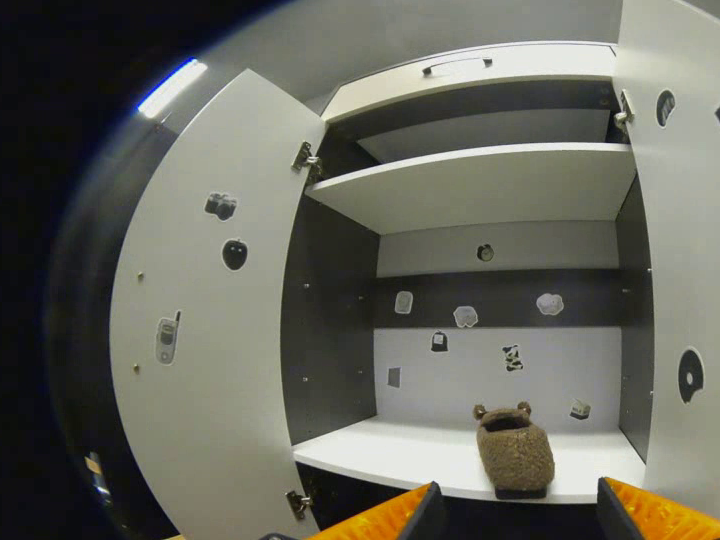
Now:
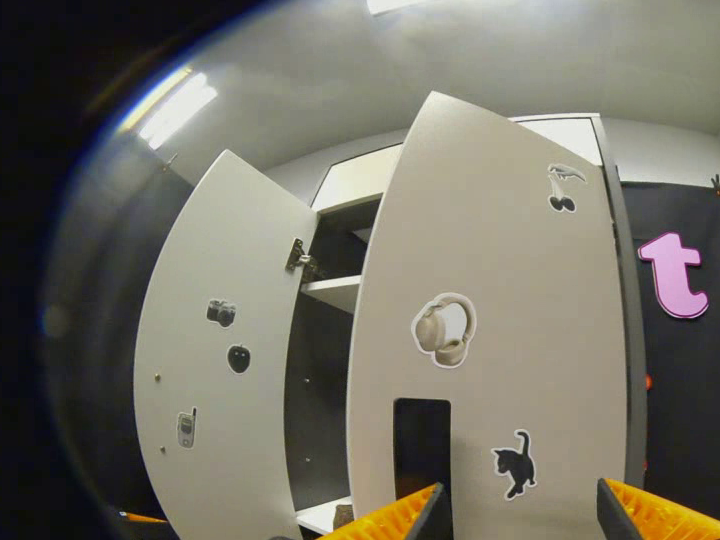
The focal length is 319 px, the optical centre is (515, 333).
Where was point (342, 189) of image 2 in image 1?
[352, 101]
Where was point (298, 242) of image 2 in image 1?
[306, 145]
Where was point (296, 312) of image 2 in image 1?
[299, 212]
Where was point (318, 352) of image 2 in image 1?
[320, 259]
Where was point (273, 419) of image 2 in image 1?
[268, 327]
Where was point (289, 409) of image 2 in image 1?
[286, 318]
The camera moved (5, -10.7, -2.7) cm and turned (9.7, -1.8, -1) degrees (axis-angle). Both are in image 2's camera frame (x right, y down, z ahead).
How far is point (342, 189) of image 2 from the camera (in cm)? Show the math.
Same point in image 1: (352, 101)
Lens distortion: too large to triangulate
Depth by eye ≈ 46.4 cm
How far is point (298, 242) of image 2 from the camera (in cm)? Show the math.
Same point in image 1: (306, 145)
Lens distortion: too large to triangulate
Depth by eye ≈ 42.1 cm
